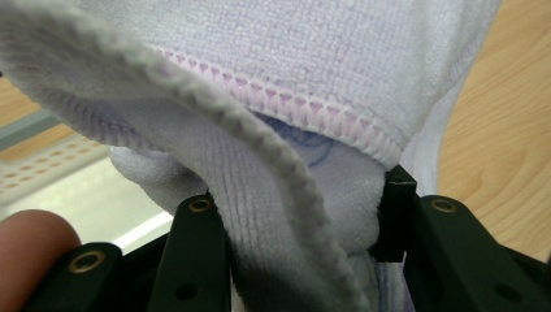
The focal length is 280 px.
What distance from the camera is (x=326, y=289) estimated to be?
0.215 ft

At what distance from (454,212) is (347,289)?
0.03 metres

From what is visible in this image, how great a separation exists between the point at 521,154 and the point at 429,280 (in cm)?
30.4

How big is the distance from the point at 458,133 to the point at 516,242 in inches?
4.51

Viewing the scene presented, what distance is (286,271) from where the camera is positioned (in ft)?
0.22

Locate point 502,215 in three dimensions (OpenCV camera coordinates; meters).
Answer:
(0.218, 0.057, 0.269)

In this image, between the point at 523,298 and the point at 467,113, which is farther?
the point at 467,113

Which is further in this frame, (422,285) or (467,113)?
(467,113)

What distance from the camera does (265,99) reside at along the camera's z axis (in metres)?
0.06

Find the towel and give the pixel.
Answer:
[293, 137]

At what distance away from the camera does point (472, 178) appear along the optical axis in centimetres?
27.8

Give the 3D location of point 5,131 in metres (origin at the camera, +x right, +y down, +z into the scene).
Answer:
(-0.278, -0.025, 0.289)

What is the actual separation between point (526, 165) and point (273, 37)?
335mm

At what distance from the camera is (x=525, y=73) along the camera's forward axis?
30.1 cm

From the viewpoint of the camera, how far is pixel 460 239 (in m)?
0.06

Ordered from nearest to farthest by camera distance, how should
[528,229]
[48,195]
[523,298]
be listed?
[523,298] < [528,229] < [48,195]

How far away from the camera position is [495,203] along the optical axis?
0.27 meters

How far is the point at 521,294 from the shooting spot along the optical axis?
48mm
